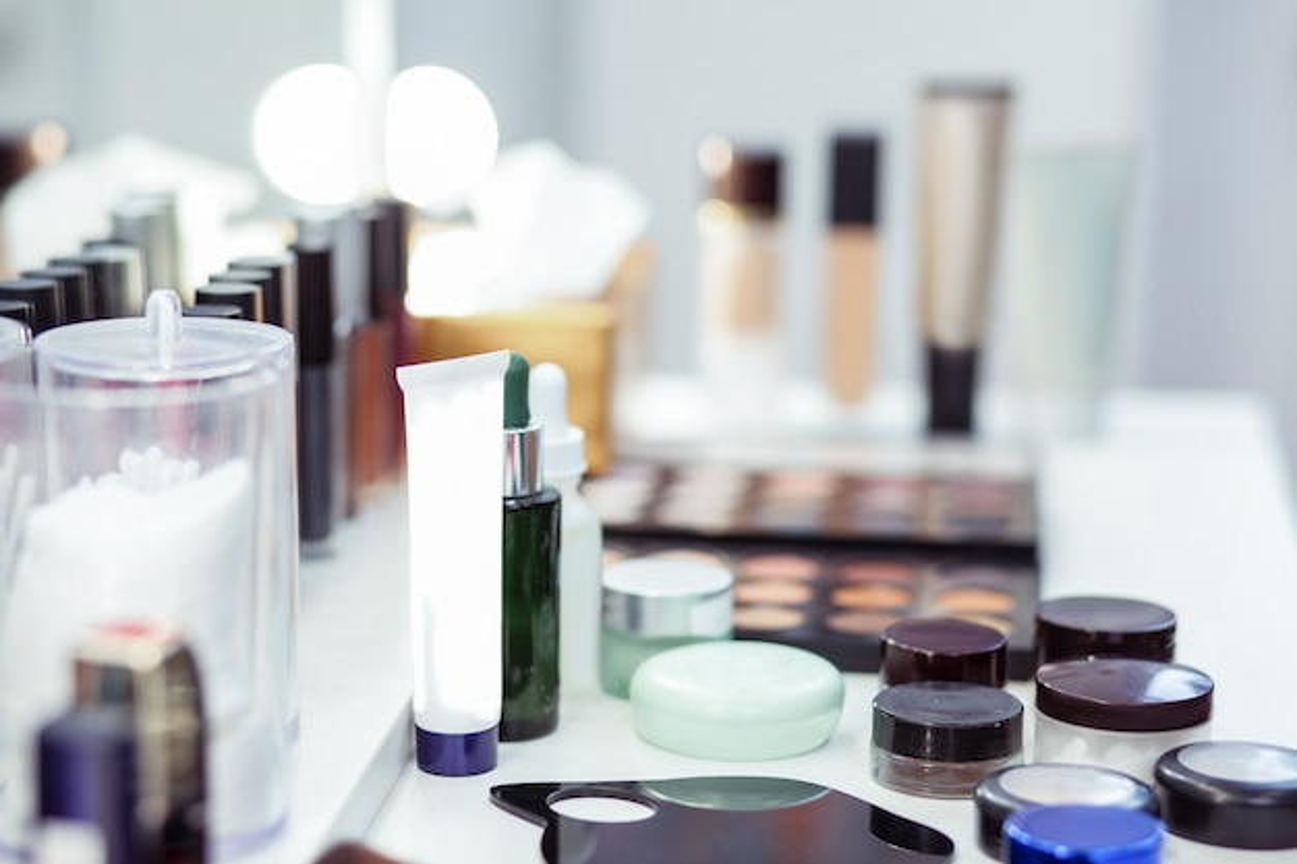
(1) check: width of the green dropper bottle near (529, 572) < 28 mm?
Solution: yes
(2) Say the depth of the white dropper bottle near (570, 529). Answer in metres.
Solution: 0.859
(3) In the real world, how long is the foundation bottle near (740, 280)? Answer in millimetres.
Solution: 113
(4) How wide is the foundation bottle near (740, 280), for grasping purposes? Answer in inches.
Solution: 1.3
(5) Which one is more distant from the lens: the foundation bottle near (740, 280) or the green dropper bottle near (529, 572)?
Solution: foundation bottle
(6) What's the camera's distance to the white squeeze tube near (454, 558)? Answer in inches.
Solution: 31.1
